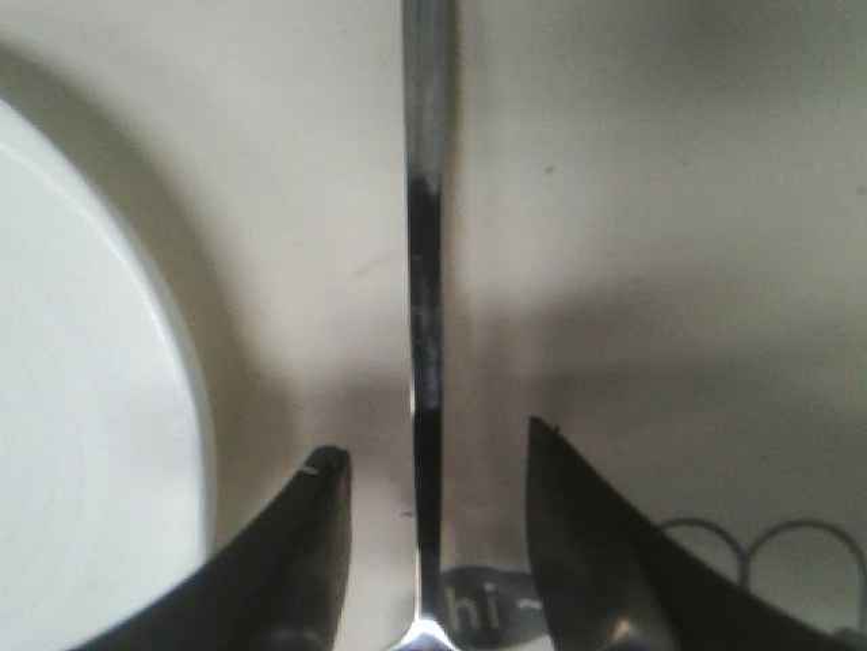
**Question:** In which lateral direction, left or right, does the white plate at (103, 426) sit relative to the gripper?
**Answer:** Left.

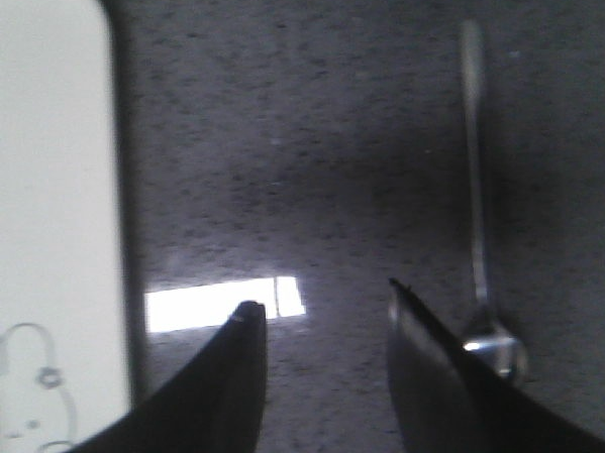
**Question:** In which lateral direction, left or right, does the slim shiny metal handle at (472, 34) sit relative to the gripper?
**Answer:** Right.

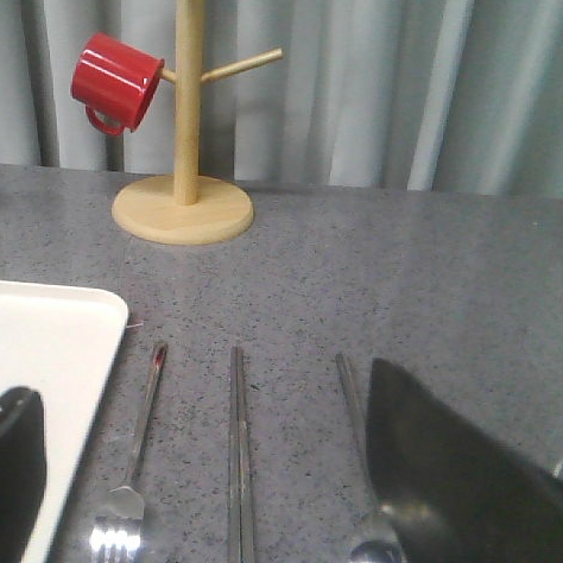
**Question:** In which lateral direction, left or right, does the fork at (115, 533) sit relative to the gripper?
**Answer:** Left.

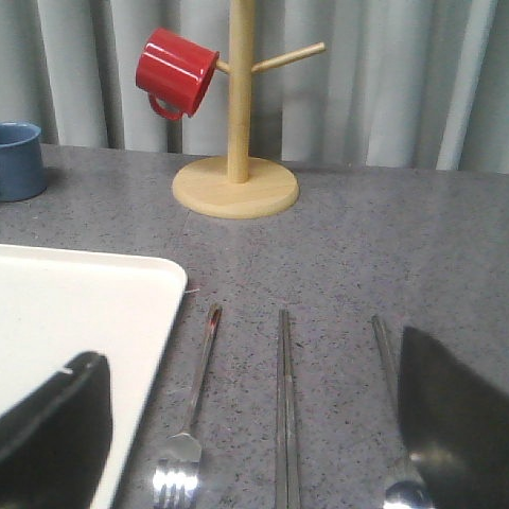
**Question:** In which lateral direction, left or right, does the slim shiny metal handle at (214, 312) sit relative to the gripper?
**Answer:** Left.

